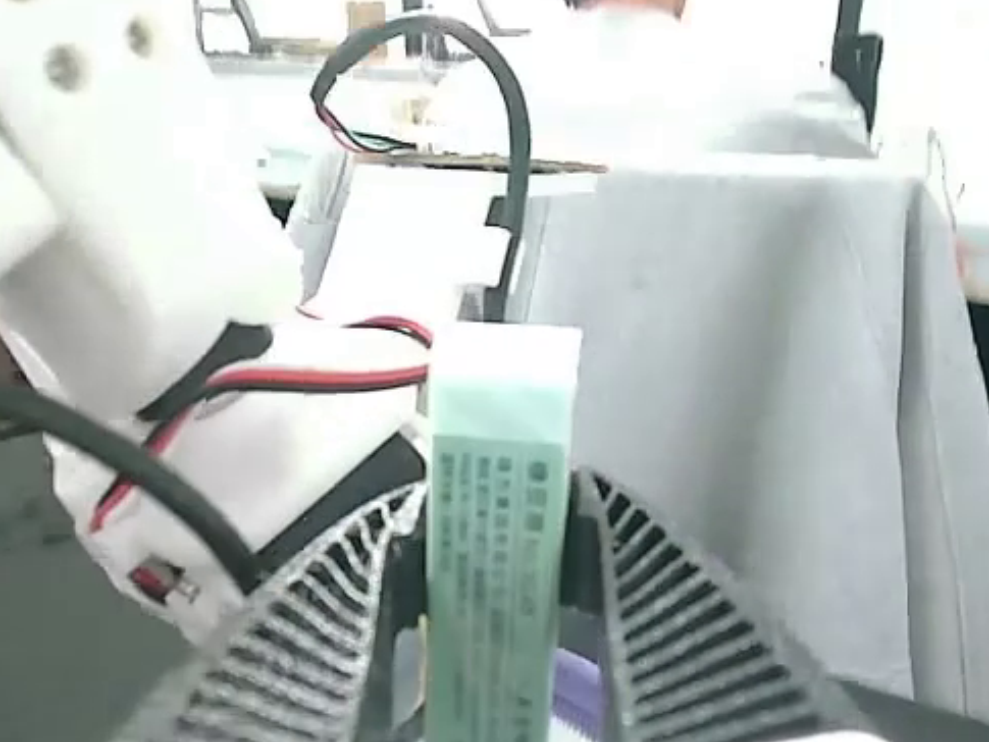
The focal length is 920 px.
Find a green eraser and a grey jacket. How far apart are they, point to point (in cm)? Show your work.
Green eraser: at (498, 559), depth ≈ 12.2 cm
Grey jacket: at (769, 416), depth ≈ 60.0 cm
Offset across the image ≈ 14.8 cm
Depth offset = 60.0 − 12.2 = 47.8 cm
Total distance = √(offset across the image² + depth offset²) = √(14.8² + 47.8²) = 50.0 cm
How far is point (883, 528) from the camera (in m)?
0.597
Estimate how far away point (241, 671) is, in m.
0.092
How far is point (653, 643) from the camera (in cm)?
9.7
